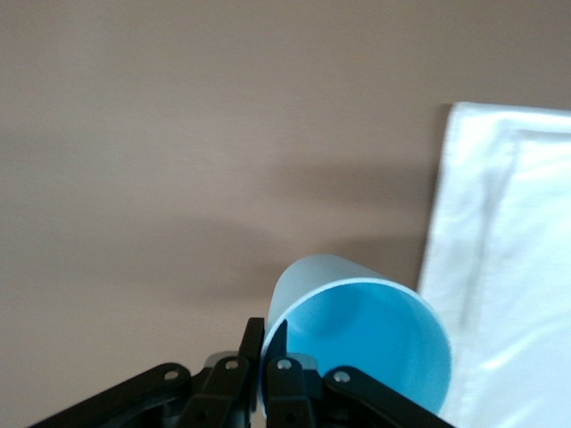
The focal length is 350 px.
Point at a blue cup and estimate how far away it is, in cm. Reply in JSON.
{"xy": [351, 316], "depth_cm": 21.2}
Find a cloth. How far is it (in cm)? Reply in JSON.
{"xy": [496, 272], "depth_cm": 27.1}
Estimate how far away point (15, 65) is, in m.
0.268
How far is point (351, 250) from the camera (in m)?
0.275
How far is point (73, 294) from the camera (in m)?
0.288
